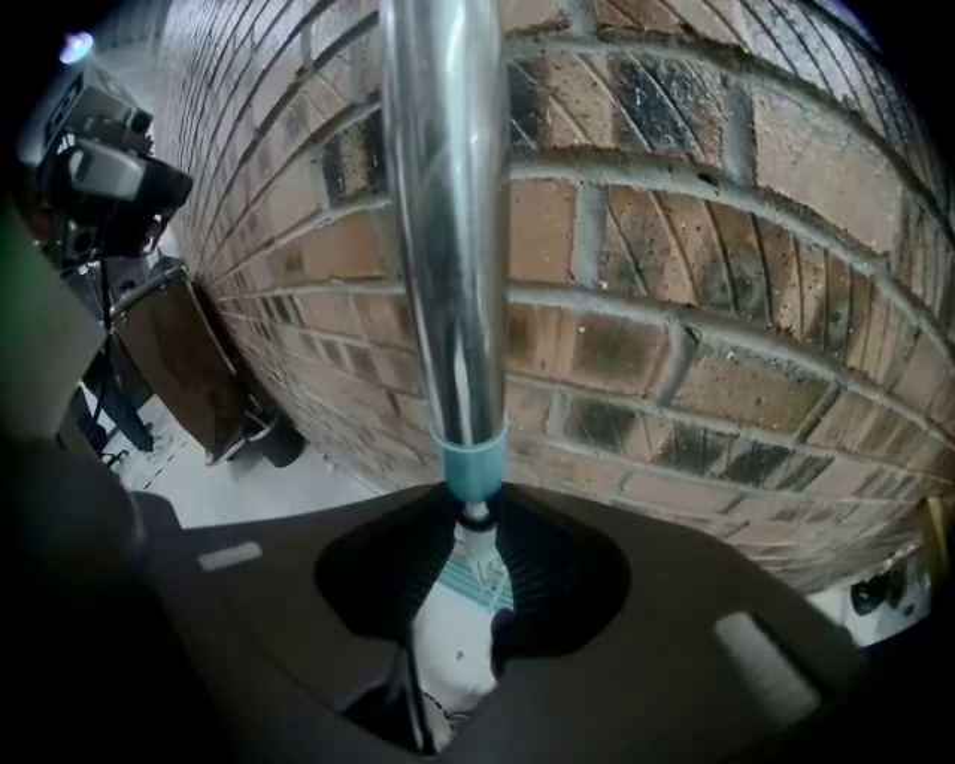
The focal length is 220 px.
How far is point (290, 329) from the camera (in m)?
0.297
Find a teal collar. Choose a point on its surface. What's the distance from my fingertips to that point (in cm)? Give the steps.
Where the fingertips would meet: at (465, 480), depth: about 10.7 cm
Teal collar: at (469, 466), depth: about 8.0 cm
Ahead = object depth - fingertip depth = 8.0 - 10.7 = -2.7 cm
Right of the fingertips: about 0.3 cm
Down from the fingertips: about -1.9 cm
Straight-line distance = sqrt(ahead^2 + right^2 + down^2) = sqrt((-2.7)^2 + 0.3^2 + (-1.9)^2) = 3.3 cm
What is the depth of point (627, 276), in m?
0.089
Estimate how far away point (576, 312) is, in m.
0.111
